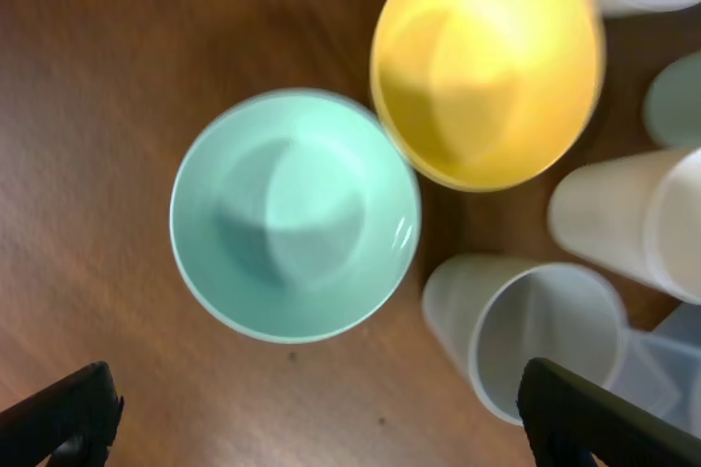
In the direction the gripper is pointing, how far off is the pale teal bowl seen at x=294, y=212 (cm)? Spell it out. Sixteen centimetres.
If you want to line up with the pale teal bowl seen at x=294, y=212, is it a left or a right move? Left.
